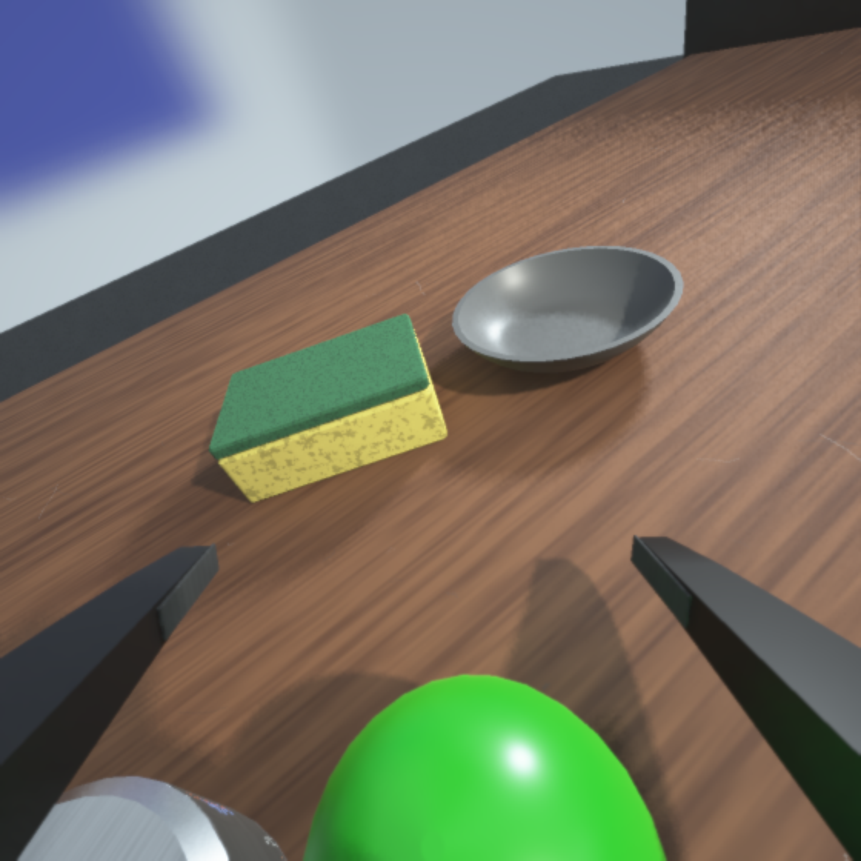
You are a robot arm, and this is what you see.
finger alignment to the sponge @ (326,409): 3.7 cm to the left, 1.9 cm up.
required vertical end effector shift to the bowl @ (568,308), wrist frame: 5.5 cm up.
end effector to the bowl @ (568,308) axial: 14.3 cm.
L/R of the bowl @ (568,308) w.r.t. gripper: Right.
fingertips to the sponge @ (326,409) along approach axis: 7.2 cm.
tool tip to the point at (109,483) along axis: 13.0 cm.
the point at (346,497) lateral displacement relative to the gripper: 3.1 cm to the left.
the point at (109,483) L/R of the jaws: Left.
